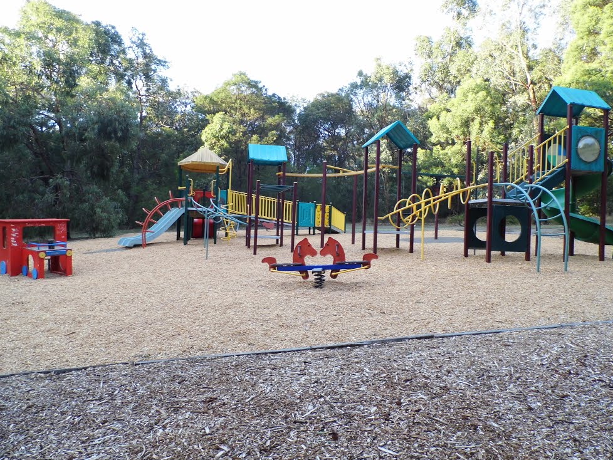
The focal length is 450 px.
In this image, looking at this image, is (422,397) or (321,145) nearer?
(422,397)

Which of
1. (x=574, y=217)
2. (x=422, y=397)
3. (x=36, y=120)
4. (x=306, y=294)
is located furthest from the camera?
(x=36, y=120)

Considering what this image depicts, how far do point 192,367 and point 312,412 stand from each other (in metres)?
1.00

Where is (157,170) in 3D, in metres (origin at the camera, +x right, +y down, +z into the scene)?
(-8.75, -3.47, 26.43)

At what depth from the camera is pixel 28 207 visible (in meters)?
16.1

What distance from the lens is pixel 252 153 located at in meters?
13.1

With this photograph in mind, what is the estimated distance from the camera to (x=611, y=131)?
15.5 meters

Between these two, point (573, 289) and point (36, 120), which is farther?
point (36, 120)

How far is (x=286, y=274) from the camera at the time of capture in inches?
278

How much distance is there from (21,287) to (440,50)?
28017mm

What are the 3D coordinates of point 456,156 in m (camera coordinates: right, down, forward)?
(7.69, -3.77, 22.94)

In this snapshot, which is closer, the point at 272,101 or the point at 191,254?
the point at 191,254

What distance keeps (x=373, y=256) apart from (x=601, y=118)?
1223cm

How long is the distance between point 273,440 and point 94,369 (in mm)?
1524

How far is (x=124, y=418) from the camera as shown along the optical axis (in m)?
2.32

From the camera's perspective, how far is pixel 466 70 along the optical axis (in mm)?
25169

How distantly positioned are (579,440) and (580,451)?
9 centimetres

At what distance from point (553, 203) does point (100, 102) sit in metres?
15.1

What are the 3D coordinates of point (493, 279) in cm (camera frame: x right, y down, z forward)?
(273, 72, 655)

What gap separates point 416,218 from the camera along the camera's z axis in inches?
369

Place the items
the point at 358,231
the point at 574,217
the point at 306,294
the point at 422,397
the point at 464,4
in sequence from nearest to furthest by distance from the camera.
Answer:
the point at 422,397 < the point at 306,294 < the point at 574,217 < the point at 358,231 < the point at 464,4

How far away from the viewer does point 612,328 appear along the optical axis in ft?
12.1

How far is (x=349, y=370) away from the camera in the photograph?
286 centimetres
